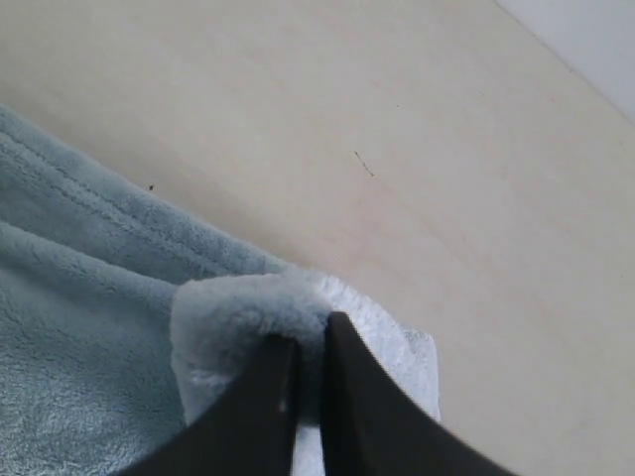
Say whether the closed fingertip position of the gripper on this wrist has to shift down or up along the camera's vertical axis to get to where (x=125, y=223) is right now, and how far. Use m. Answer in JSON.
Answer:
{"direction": "up", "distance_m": 0.029}

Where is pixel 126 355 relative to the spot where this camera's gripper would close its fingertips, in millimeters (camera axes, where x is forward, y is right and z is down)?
(128, -95, 38)

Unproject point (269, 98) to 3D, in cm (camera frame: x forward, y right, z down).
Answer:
(34.0, -3.2, -8.3)

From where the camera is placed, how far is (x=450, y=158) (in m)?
0.381

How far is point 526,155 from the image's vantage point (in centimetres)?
41.0

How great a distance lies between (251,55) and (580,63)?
313 millimetres

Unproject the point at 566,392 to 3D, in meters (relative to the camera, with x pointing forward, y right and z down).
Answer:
(0.345, 0.175, 0.122)

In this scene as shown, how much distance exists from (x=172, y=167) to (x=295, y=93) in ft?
0.346

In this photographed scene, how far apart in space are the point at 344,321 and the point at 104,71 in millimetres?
263

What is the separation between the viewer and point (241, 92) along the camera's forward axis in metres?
0.334

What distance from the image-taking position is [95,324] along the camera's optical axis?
0.812 feet

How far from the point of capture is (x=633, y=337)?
384mm

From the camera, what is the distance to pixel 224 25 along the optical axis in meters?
0.347

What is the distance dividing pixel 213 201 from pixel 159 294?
0.069m

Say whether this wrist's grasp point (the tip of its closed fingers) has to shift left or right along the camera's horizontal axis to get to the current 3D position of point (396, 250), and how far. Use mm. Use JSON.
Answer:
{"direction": "right", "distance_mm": 56}

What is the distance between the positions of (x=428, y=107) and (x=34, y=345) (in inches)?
12.19

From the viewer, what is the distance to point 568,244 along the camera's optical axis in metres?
0.393

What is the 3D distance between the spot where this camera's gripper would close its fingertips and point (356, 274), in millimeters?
201

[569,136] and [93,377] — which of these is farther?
[569,136]

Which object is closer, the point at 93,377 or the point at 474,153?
the point at 93,377

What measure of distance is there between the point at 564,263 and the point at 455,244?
0.098 metres

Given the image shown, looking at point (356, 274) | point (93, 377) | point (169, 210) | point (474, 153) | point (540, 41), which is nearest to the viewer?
point (93, 377)

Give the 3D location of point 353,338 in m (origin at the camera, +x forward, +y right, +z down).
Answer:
(0.101, 0.008, 0.025)

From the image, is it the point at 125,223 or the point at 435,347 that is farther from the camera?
the point at 435,347

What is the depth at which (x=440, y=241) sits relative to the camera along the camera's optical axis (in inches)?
13.81

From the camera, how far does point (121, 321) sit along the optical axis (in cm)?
25.1

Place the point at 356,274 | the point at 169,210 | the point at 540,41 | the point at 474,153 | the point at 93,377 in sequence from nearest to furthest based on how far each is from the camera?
the point at 93,377 → the point at 169,210 → the point at 356,274 → the point at 474,153 → the point at 540,41
